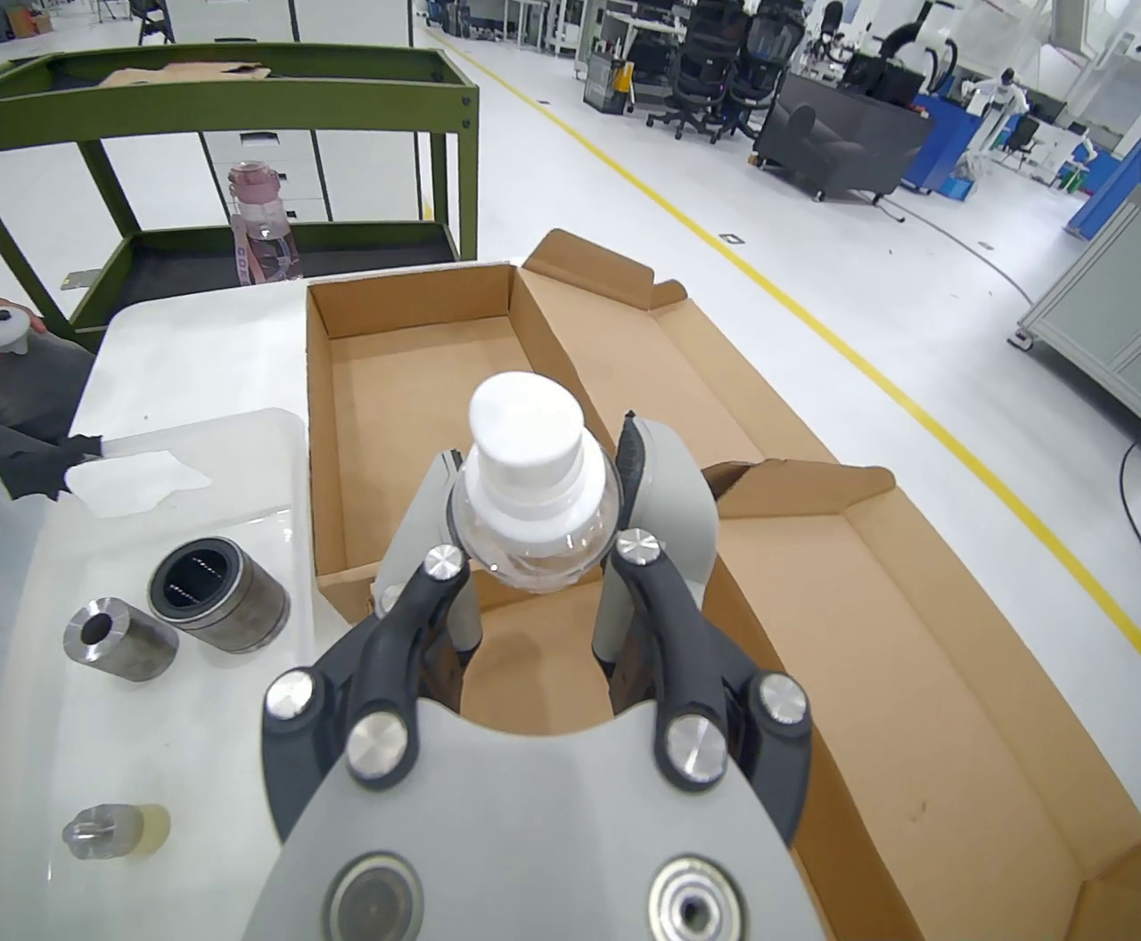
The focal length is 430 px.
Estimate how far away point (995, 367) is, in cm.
178.0
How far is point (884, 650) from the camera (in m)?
0.282
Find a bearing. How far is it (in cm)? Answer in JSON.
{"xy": [219, 592], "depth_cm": 22.8}
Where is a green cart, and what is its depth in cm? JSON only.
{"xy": [266, 91], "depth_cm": 47.6}
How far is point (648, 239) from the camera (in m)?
2.151
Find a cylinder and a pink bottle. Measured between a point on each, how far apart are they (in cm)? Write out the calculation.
Cylinder: pixel (119, 638), depth: about 22.3 cm
Pink bottle: pixel (262, 226), depth: about 74.1 cm
Difference in the image plane: about 58.1 cm
Depth difference = 74.1 - 22.3 = 51.8 cm
Straight-line distance = sqrt(difference in the image plane^2 + depth difference^2) = sqrt(58.1^2 + 51.8^2) = 77.8 cm
